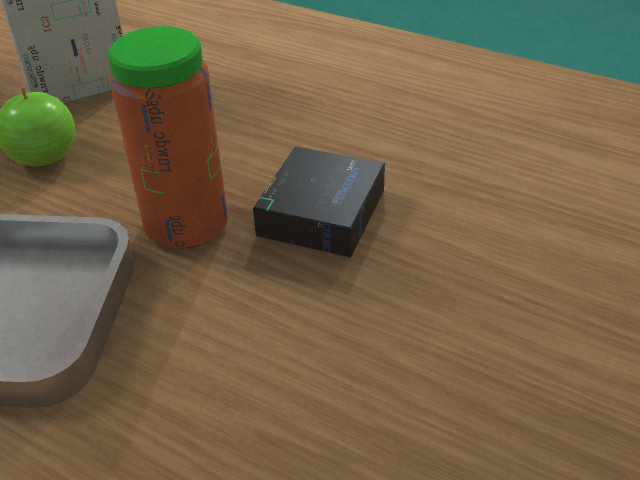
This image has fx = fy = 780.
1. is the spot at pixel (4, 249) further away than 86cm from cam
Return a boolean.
false
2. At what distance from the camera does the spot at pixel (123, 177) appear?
63.0cm, roughly.
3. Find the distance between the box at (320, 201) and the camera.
It's roughly 55.4cm from the lens.
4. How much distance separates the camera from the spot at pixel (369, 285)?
I'd say 52.8cm.
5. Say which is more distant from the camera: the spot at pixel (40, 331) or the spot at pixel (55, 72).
The spot at pixel (55, 72), I'd say.
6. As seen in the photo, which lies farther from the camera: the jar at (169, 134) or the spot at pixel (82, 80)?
It would be the spot at pixel (82, 80).
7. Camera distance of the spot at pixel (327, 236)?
I'd say 54.4cm.
